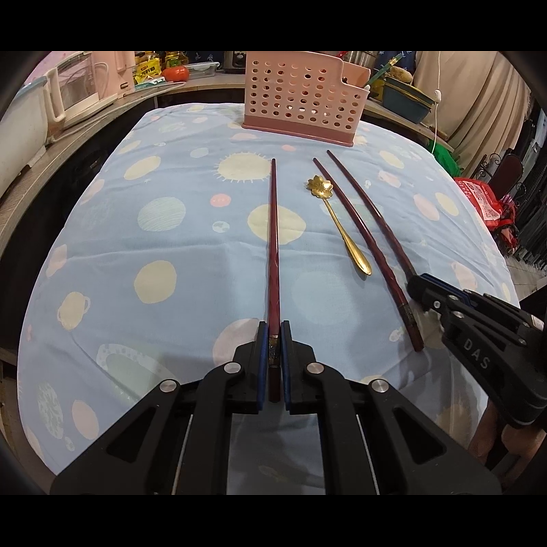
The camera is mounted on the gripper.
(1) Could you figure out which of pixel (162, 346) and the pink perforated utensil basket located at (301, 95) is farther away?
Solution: pink perforated utensil basket located at (301, 95)
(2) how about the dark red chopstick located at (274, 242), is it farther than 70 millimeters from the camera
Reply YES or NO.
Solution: YES
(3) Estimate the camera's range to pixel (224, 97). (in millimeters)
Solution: 492
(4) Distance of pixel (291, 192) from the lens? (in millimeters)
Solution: 198
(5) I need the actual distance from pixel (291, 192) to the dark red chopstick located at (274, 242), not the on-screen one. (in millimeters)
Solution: 69
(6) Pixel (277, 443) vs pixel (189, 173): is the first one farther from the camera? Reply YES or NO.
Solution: NO
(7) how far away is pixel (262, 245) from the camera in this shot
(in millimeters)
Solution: 161
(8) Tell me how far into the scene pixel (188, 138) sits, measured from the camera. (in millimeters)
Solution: 253
